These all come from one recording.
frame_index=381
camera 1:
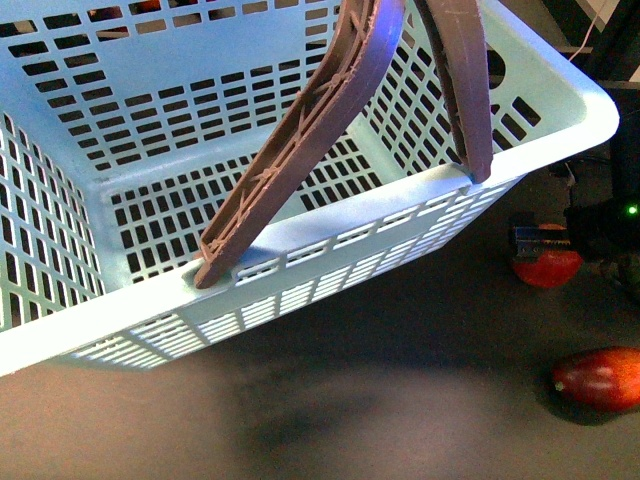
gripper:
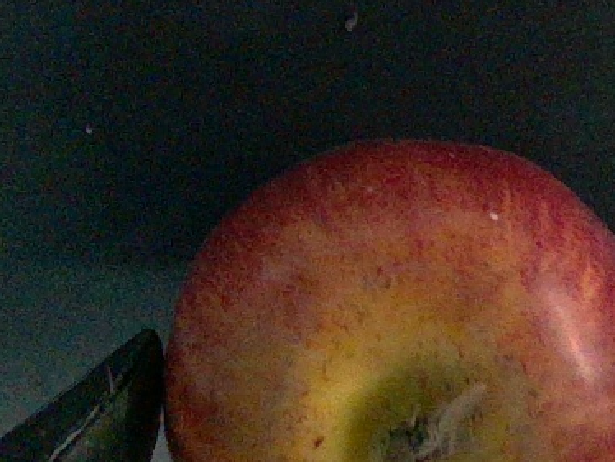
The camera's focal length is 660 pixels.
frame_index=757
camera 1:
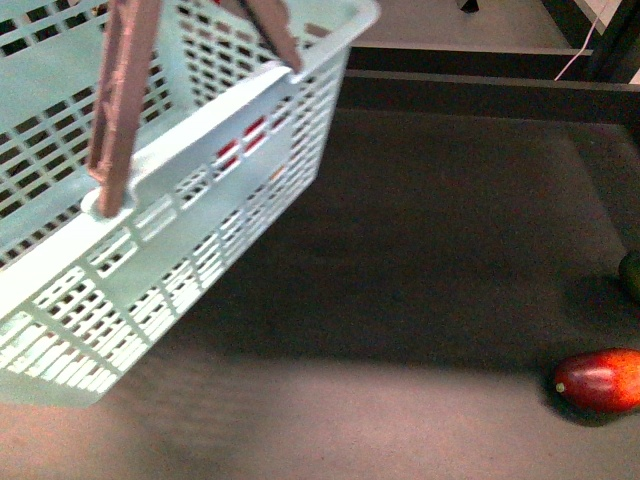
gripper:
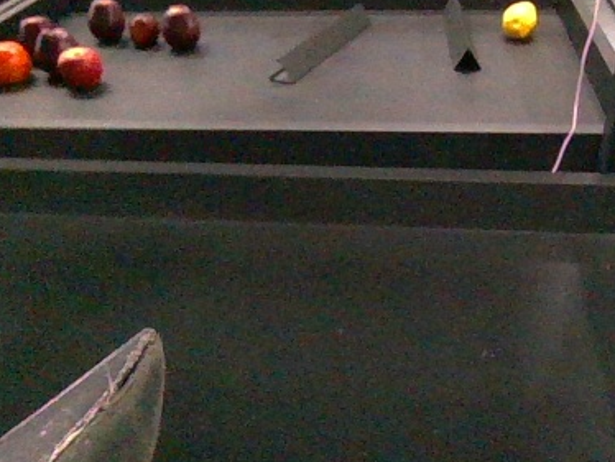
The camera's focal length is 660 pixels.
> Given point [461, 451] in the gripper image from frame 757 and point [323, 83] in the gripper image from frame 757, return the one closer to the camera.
point [461, 451] in the gripper image from frame 757
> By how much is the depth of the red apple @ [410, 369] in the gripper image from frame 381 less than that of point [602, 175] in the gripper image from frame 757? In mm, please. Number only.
670
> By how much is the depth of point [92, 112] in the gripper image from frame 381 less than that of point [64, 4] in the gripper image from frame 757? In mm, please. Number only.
1436
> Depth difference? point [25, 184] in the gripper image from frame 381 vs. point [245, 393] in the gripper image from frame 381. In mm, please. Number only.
61
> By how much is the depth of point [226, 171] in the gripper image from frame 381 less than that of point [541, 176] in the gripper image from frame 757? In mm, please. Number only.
614
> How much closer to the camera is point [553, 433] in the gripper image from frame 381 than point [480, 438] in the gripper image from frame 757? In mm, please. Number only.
474
